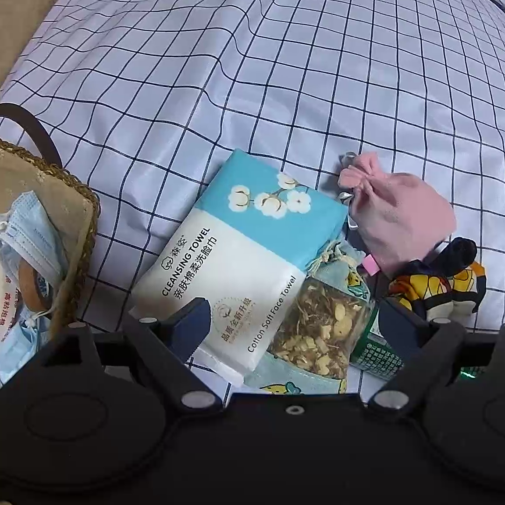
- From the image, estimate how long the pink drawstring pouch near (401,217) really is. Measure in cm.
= 10.2
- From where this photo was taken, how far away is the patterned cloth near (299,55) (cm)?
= 33.7
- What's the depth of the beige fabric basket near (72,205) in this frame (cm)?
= 18.9
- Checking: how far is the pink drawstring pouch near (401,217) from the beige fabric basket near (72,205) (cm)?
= 24.3
